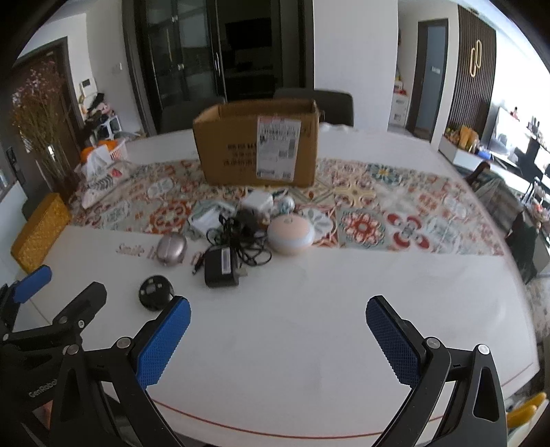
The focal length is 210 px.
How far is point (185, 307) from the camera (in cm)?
10.2
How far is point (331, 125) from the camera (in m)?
0.696
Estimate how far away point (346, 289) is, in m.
0.271
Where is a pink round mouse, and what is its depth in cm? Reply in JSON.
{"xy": [291, 233], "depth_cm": 30.0}
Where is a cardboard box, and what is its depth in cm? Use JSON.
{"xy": [228, 132], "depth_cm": 33.7}
